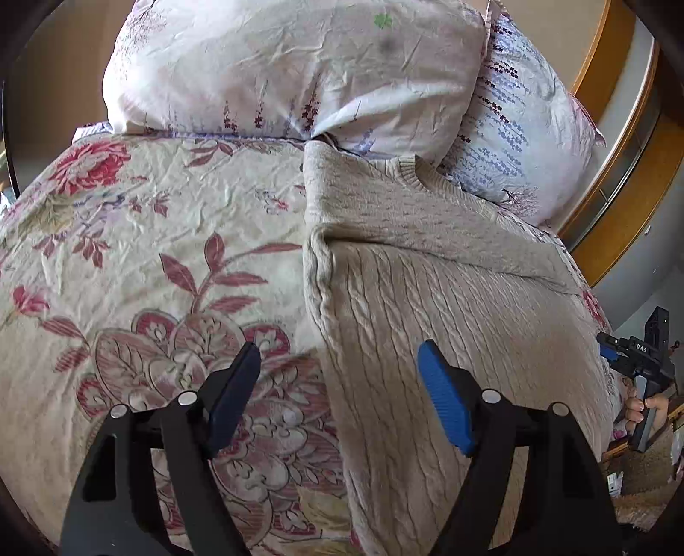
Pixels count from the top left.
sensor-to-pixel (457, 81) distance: 26 centimeters
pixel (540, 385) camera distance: 18 centimeters
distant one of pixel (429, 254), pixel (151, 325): pixel (429, 254)
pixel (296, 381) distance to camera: 13 centimeters
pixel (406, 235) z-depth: 25 centimeters
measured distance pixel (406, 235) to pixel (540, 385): 20 centimeters
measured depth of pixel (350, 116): 27 centimeters
